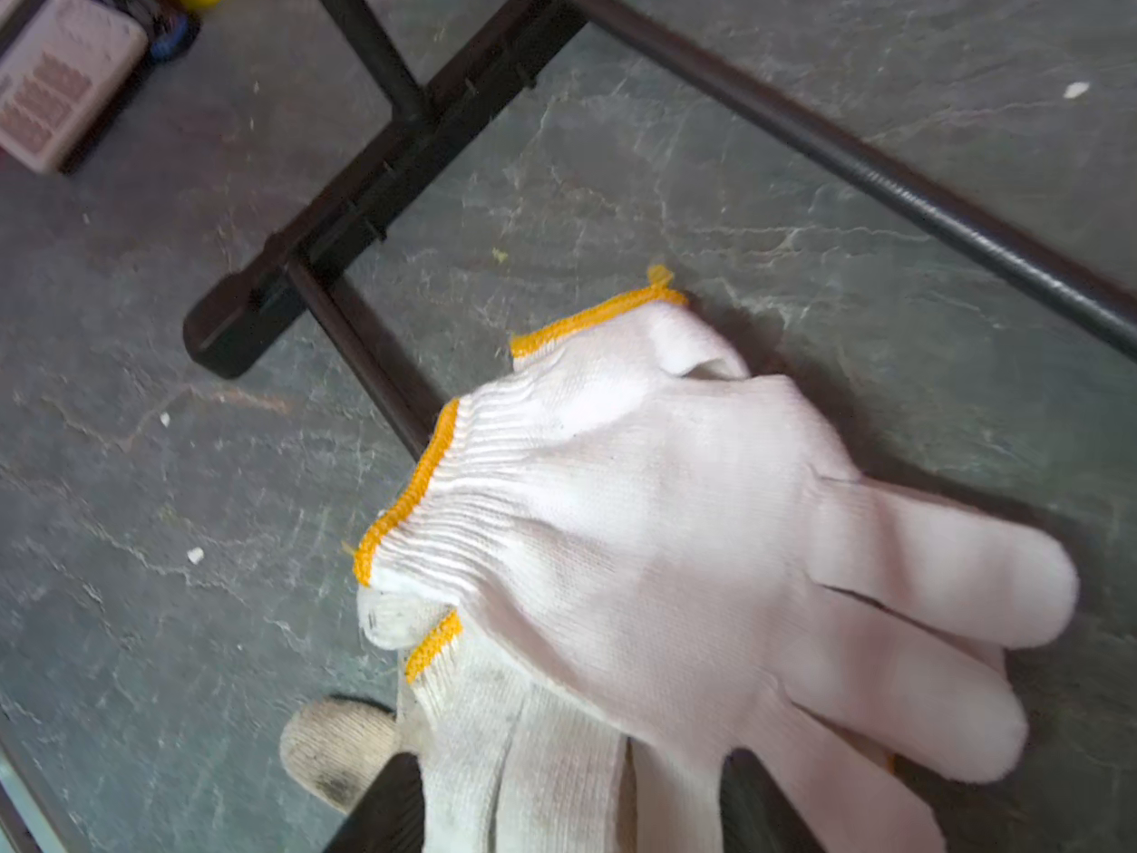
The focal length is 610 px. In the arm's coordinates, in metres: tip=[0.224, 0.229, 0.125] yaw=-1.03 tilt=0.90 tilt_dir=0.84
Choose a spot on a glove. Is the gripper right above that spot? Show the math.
Glove: pixel (642, 516)
Going straight down, the gripper lands at: (656, 761)
Gap right in the picture ≈ -0.002 m
Gap up in the picture ≈ 0.059 m
Picture right, in the arm's axes = (cos(yaw), sin(yaw)) = (cos(-1.03), sin(-1.03)) = (0.515, -0.857)
Picture up, in the arm's axes = (-sin(yaw), cos(yaw)) = (0.857, 0.515)
Move = gap right × picture right + gap up × picture up = -0.002 × (0.515, -0.857) + 0.059 × (0.857, 0.515) = (0.050, 0.032) m
Target = tip + move = (0.224, 0.229) + (0.050, 0.032) = (0.274, 0.261) m
Distance to move = √(0.050² + 0.032²) = 0.059 m
Lined up (within 0.02 m)? 0.059 ≥ 0.02, so no
